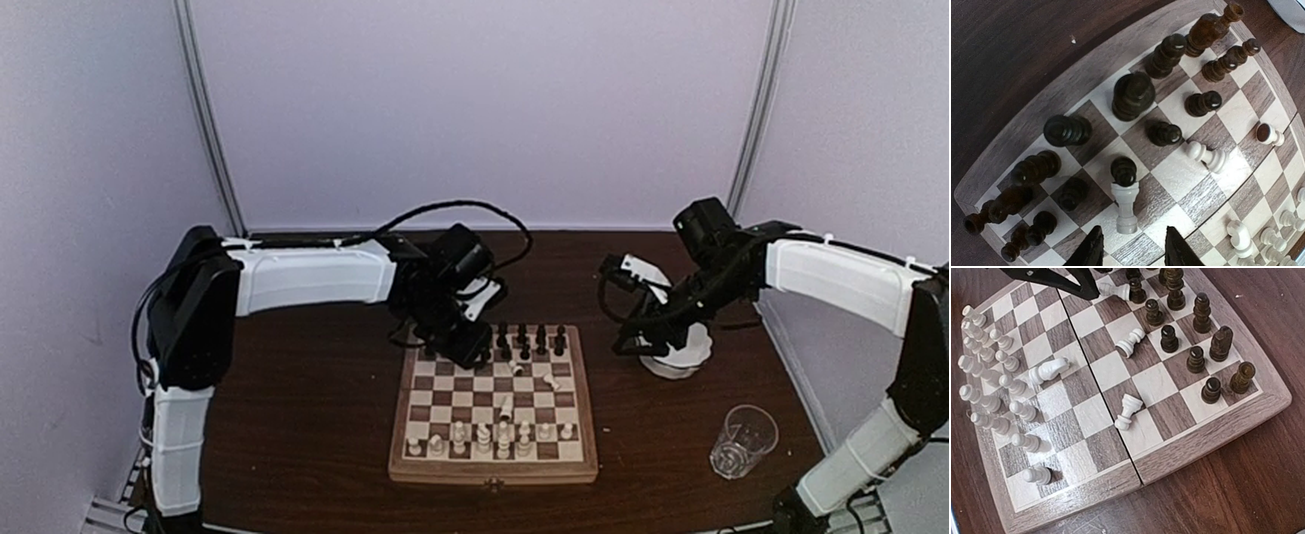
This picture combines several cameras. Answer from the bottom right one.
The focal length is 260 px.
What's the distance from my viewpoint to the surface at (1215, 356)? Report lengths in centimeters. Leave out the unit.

20.6

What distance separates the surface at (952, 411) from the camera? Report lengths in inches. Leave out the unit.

11.6

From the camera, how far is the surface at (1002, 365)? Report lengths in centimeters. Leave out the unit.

26.3

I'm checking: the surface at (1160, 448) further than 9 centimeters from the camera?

Yes.

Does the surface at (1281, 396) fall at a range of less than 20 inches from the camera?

Yes.

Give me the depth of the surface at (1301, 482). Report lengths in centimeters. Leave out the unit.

19.1

